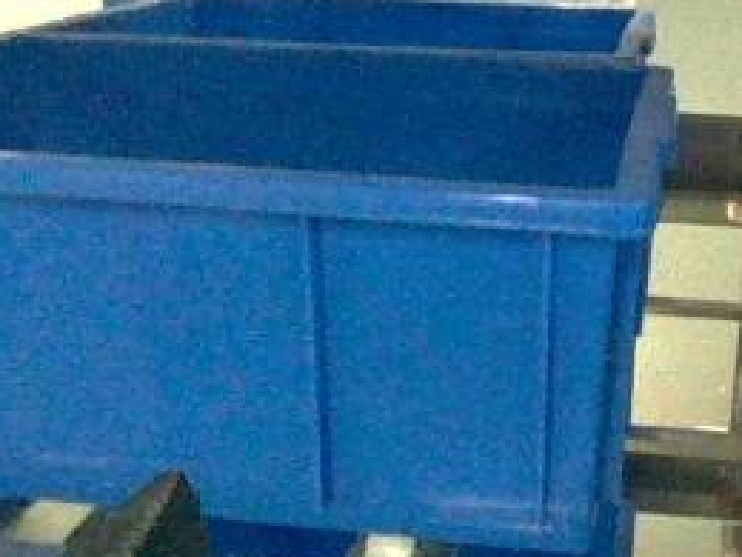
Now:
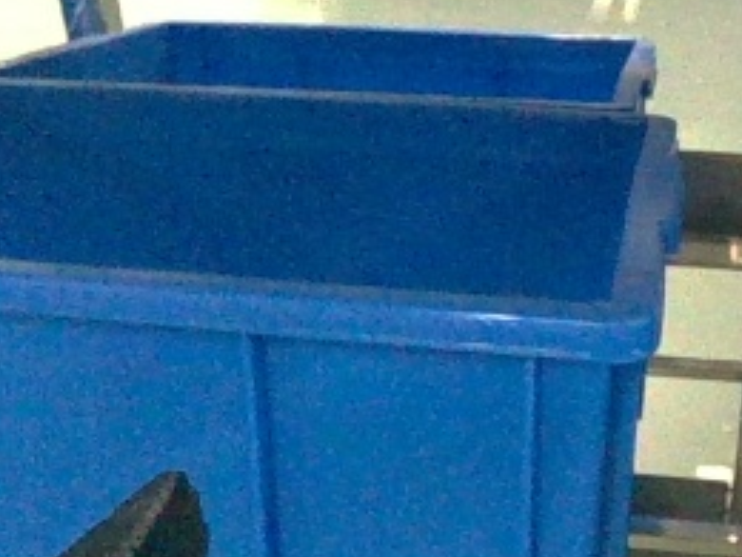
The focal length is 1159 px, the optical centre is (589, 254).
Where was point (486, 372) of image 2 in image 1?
[509, 247]
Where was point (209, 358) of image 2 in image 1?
[271, 238]
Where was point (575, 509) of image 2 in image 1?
[583, 373]
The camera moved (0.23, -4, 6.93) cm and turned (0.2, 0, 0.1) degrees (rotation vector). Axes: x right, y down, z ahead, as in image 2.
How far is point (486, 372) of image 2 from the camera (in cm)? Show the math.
In image 1: (509, 247)
Lens distortion: small
Corrected for the turn = (509, 247) rotated by (-0.2, 0, -0.1) degrees = (509, 251)
Disparity in y = 251 - 372 = -121 px
Pixels from centre = 251 - 254 = -3 px
Depth = (focal length * move down - pixels from centre * move ahead) / disparity = (1159 * (-4) - (-3) * 6.93) / (-121) = (-4636 - (-20.79)) / (-121) = -4615.21 / (-121) = 38.1 cm
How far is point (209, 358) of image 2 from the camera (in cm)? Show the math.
In image 1: (271, 238)
Lens distortion: small
Corrected for the turn = (271, 238) rotated by (-0.2, 0, -0.1) degrees = (271, 243)
Disparity in y = 243 - 358 = -115 px
Pixels from centre = 243 - 254 = -11 px
Depth = (focal length * move down - pixels from centre * move ahead) / disparity = (1159 * (-4) - (-11) * 6.93) / (-115) = (-4636 - (-76.23)) / (-115) = -4559.77 / (-115) = 39.7 cm
